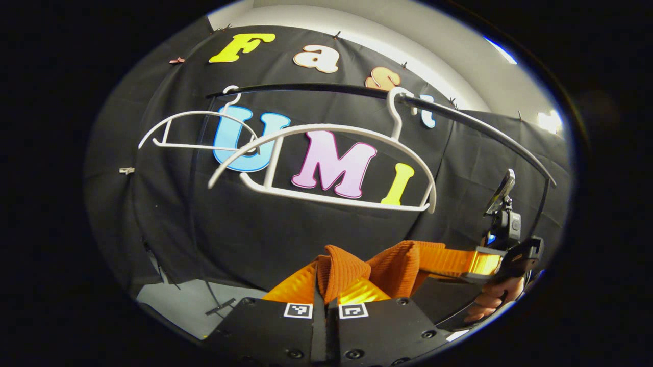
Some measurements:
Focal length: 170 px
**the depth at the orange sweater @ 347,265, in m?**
0.105

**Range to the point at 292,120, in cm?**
62.0

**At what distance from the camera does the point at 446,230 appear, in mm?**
799

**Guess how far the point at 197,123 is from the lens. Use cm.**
49.7

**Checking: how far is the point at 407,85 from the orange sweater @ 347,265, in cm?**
97.4

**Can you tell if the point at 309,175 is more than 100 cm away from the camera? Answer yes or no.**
No.

